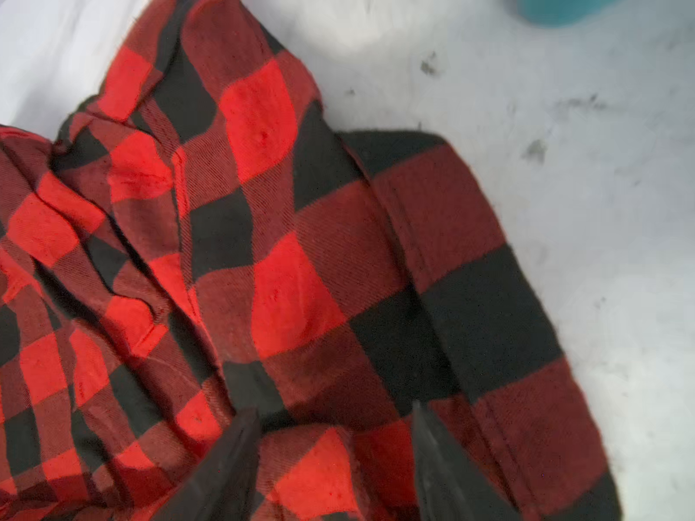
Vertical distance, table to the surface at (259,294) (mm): 32
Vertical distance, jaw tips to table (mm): 51
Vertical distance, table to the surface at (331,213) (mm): 34
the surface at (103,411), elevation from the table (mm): 16
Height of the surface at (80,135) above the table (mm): 21
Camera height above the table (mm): 139
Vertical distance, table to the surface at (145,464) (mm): 17
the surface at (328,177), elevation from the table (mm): 33
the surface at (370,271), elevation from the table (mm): 31
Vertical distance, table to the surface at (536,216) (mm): 0
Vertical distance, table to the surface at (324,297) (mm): 33
